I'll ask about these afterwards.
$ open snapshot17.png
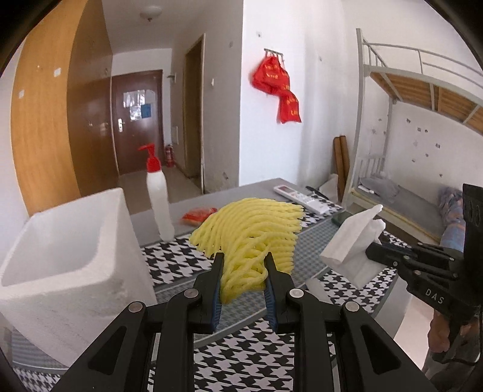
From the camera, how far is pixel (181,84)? 2.31 m
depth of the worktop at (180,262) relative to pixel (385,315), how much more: 0.12 m
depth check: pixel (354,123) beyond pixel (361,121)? yes
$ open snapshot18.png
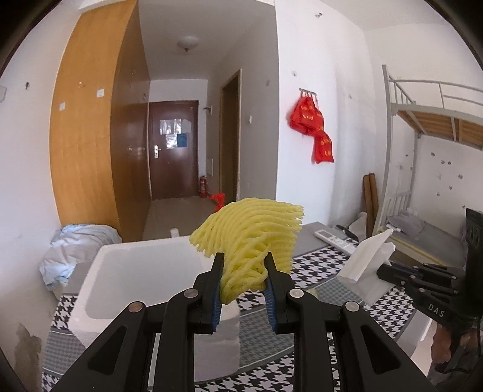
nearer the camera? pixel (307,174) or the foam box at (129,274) the foam box at (129,274)
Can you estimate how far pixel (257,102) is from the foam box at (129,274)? 1.79 m
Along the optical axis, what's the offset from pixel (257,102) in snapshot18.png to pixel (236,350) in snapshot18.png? -1.42 m
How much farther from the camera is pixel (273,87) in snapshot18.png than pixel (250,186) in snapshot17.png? 0.67 m
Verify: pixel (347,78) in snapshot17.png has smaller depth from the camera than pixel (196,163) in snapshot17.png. yes
